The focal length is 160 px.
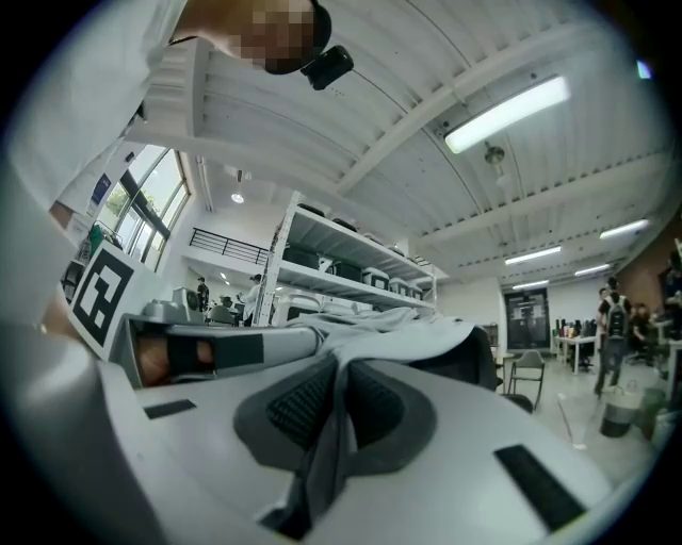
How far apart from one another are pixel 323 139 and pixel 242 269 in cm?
589.3

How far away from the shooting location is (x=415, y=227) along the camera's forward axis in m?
2.723

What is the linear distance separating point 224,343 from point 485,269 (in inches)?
197.10

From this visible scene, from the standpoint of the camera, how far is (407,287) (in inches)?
71.73

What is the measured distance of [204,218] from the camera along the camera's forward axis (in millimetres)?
5251

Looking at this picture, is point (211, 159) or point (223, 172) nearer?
point (211, 159)

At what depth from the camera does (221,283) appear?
639.1cm

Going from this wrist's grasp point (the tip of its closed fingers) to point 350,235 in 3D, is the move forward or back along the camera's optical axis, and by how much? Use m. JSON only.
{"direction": "forward", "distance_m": 1.214}

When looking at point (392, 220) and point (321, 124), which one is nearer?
point (321, 124)

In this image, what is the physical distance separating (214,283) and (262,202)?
4304 millimetres

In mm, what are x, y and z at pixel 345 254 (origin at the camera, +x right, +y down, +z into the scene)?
(41, -192, 1740)

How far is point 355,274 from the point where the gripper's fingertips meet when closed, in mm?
1313

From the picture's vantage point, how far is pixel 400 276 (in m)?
2.193

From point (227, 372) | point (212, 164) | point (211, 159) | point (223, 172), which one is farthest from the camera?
point (223, 172)

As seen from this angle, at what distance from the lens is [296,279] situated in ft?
4.163

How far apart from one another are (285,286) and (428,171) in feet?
6.944

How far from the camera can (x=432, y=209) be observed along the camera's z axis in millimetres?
2220

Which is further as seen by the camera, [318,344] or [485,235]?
[485,235]

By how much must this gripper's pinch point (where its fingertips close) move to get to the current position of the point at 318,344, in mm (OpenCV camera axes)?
(-12, 5, 16)

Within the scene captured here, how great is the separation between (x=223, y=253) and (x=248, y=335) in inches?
283.98

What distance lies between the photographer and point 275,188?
4.688m

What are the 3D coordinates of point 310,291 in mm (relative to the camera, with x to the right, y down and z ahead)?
(-323, 192, 1632)

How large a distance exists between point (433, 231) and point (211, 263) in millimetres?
7280

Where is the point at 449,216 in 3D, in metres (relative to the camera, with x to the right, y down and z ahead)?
(1.756, -0.920, 2.284)

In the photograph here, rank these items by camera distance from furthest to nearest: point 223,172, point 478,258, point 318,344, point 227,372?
point 223,172
point 478,258
point 318,344
point 227,372

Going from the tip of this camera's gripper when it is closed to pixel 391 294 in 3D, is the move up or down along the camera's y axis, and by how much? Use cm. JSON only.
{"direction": "down", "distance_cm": 15.6}

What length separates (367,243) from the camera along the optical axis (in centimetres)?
141.1
